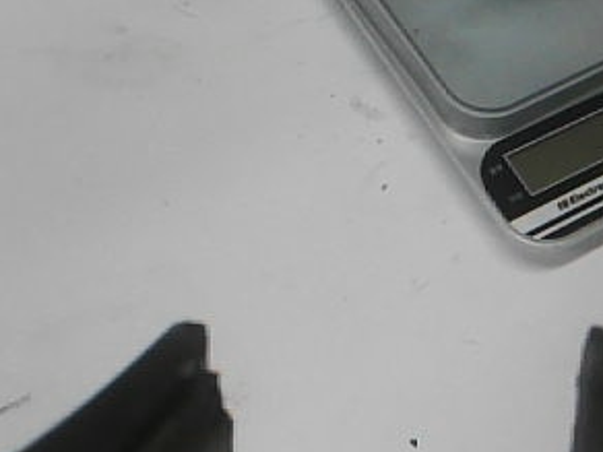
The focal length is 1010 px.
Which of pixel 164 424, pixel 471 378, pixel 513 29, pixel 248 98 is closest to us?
pixel 164 424

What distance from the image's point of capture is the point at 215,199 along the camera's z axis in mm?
414

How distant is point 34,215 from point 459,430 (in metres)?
0.185

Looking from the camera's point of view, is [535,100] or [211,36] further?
[211,36]

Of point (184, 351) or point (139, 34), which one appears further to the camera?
point (139, 34)

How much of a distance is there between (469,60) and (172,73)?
0.429 ft

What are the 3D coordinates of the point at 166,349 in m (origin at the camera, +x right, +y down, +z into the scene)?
(-0.015, 0.013, 0.114)

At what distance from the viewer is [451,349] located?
1.239 feet

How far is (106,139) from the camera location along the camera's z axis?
42.9 centimetres

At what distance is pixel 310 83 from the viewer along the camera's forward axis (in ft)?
1.443

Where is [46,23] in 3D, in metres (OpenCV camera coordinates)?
(-0.112, -0.090, 0.460)

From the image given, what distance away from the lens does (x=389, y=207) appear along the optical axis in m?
0.408

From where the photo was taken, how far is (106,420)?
0.098m

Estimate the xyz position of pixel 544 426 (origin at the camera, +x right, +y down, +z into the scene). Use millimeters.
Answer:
(87, 72, 362)

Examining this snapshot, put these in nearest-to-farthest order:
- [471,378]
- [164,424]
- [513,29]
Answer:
[164,424] → [471,378] → [513,29]

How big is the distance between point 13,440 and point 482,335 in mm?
170

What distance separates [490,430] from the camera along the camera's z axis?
0.362m

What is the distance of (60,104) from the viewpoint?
0.438 m

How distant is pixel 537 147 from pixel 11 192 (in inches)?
8.25

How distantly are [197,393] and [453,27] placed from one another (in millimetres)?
319

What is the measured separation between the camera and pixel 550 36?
403 millimetres

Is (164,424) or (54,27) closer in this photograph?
(164,424)
